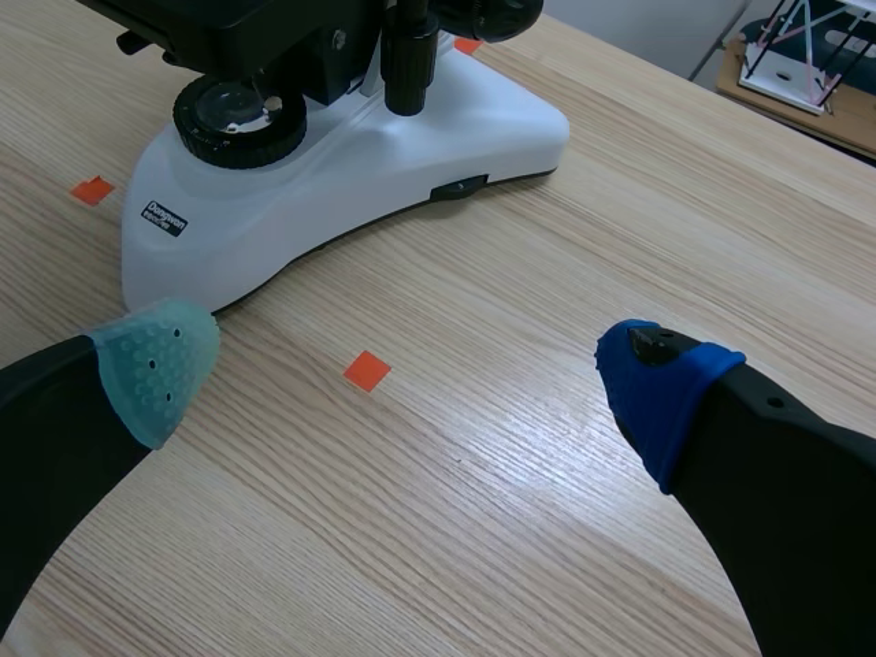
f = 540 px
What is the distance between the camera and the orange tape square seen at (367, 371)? About 30.1 cm
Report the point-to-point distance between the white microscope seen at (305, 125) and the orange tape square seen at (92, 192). About 16.6 cm
